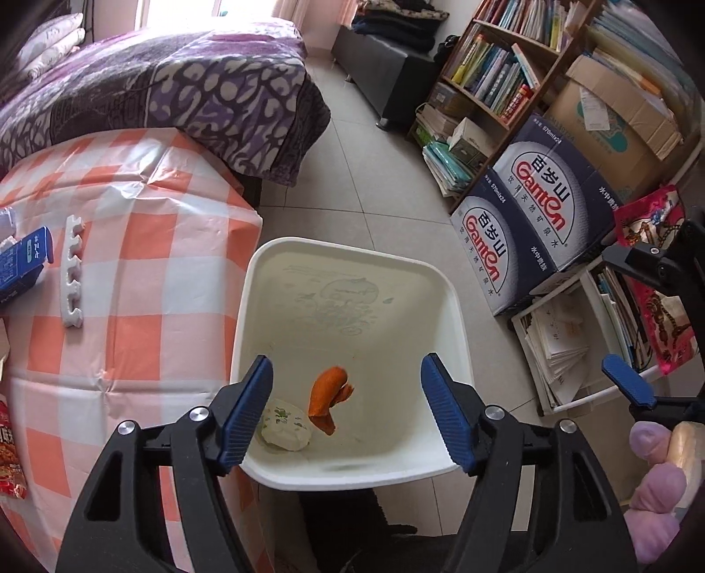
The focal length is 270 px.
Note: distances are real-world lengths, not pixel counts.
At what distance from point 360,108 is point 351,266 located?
1230mm

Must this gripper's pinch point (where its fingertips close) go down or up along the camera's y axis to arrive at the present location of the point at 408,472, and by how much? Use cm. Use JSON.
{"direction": "down", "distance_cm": 11.4}

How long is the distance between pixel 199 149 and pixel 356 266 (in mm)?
345

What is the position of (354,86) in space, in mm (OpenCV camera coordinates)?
(42, -1281, 1338)

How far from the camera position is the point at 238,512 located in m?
0.140

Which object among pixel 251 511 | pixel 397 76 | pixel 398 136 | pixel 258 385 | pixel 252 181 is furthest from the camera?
pixel 398 136

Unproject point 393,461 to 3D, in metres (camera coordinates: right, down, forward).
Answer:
(0.050, 0.185, 0.252)

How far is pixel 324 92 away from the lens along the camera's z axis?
1.157 m

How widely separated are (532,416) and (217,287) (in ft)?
2.573

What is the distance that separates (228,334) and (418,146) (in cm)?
118.3

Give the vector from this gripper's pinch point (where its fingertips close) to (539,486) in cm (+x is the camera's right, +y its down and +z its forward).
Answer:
(5.8, 2.4, -8.1)

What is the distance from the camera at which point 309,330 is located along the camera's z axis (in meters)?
0.422

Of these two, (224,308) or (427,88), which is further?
(427,88)

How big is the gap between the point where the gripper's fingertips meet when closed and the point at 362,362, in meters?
0.341

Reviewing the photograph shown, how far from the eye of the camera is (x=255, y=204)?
0.600 metres

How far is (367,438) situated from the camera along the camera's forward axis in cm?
40.1

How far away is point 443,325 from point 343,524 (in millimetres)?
313

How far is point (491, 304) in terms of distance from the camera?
686 millimetres

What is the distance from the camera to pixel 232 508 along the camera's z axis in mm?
137

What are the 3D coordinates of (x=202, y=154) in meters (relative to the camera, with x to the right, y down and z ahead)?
(-0.249, -0.236, 0.374)

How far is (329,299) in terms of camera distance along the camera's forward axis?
347mm

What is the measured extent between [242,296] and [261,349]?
219 mm

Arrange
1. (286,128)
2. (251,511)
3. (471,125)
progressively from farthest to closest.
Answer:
(471,125) > (286,128) > (251,511)

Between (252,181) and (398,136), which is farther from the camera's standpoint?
(398,136)

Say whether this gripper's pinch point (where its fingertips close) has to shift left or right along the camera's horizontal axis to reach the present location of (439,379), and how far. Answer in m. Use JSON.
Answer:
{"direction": "right", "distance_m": 0.035}

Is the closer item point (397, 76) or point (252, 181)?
point (252, 181)

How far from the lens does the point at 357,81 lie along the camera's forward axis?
118.0 centimetres
